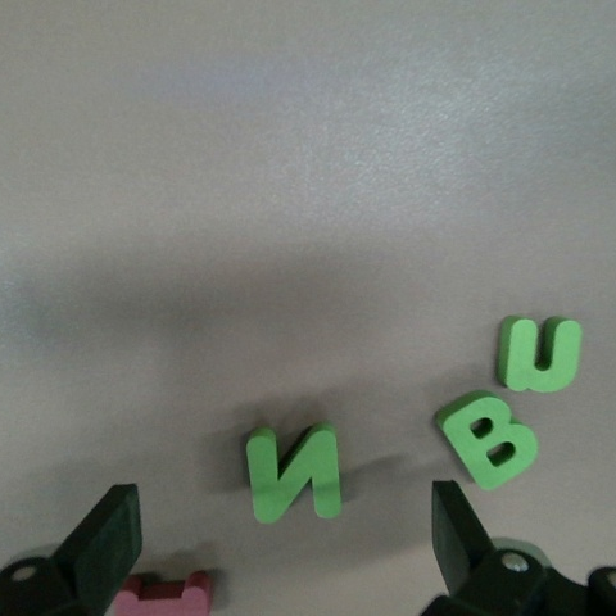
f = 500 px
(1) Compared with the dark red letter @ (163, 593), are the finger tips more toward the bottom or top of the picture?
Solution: top
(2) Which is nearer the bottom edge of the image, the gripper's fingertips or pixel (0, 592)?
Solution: pixel (0, 592)
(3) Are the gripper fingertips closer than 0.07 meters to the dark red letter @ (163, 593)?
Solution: yes
